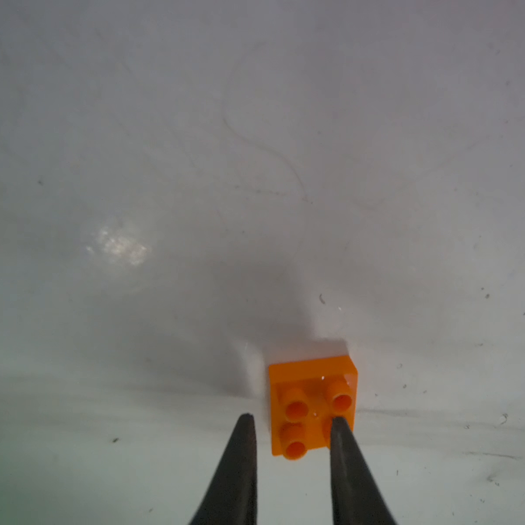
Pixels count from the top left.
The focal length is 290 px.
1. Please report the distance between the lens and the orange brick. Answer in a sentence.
Looking through the camera, the orange brick is about 10.1 cm away.
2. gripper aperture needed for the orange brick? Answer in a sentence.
The estimated width of the orange brick is 2.9 cm.
